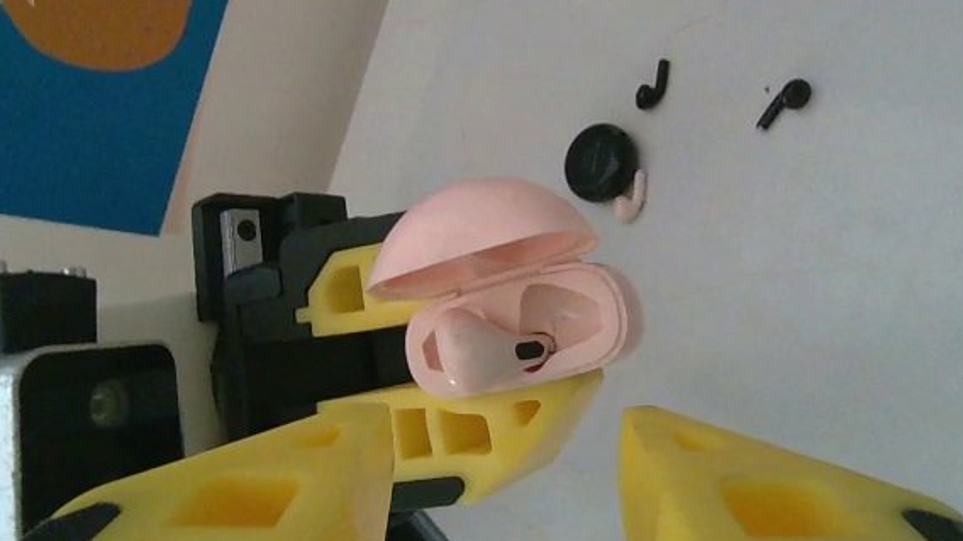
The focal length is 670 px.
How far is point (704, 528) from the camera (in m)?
0.06
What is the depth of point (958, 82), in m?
0.28
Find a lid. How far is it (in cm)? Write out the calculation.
Position in the image: (484, 231)
Endpoints: (374, 262), (571, 205)
Apparent span = sqrt((571 - 374)^2 + (262 - 205)^2) = 205 px
Actual span: about 3.9 cm
Distance = focal length * actual span / apparent span = 670 * 3.9 / 205 = 12.7 cm
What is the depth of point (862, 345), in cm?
29.2
